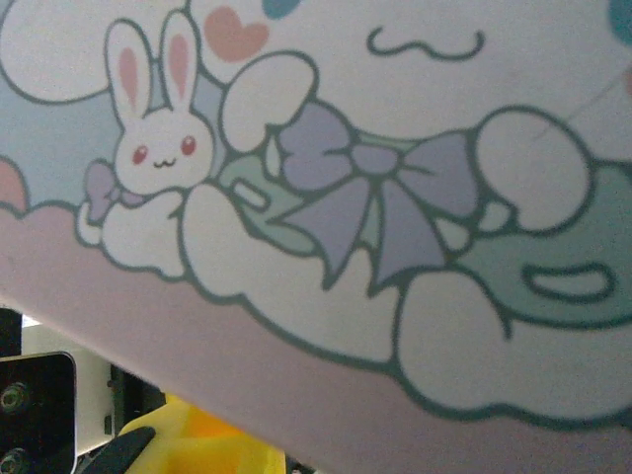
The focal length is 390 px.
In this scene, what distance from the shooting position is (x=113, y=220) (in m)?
0.070

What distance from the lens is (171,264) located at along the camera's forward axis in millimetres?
67

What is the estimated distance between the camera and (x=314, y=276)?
69mm

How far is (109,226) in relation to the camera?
7.0 centimetres
